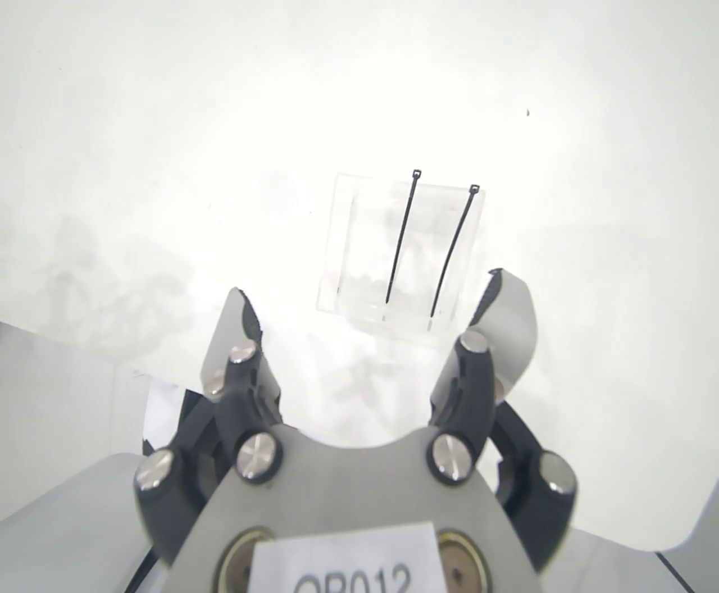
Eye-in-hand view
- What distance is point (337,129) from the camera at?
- 19.8 centimetres
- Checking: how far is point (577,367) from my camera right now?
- 18.2 centimetres
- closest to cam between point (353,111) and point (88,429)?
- Point (353,111)
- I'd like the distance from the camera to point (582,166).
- 17.0 centimetres
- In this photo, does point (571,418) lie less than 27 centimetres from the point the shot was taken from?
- Yes
